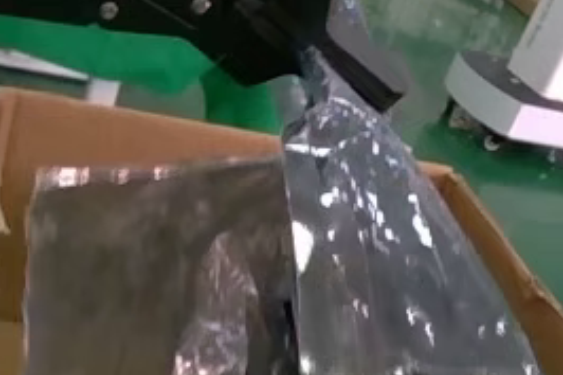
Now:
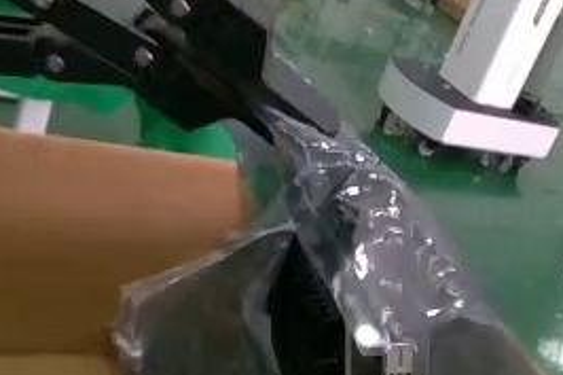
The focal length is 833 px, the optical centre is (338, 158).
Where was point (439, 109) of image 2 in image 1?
[506, 103]
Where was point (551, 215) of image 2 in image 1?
out of view
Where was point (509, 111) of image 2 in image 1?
out of view
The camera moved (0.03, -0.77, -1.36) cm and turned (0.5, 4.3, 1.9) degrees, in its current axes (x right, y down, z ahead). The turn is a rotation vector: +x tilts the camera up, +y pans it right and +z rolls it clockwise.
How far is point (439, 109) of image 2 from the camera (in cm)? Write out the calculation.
In image 1: (506, 103)
Lens distortion: small
With the camera's turn undone = (506, 103) rotated by (-0.5, -4.3, -1.9) degrees = (440, 106)
Disparity in y = 106 − 109 = -3 px, too small to triangulate
Depth ≈ 311.9 cm
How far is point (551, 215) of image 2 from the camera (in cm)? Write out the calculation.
In image 1: out of view, so can't triangulate
Depth ≈ 319.3 cm
